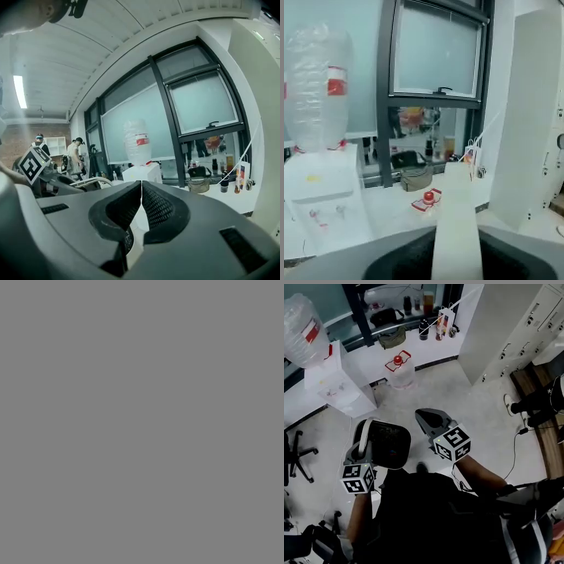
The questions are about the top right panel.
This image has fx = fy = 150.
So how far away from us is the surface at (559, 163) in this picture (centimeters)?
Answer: around 99.5 centimeters
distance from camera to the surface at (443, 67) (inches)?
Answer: around 47.4 inches
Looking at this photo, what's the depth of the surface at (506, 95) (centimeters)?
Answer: around 111.1 centimeters
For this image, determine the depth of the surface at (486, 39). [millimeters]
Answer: around 1184 millimeters
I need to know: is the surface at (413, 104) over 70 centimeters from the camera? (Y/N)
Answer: Y
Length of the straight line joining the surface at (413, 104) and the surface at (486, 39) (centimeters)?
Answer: around 92.7 centimeters
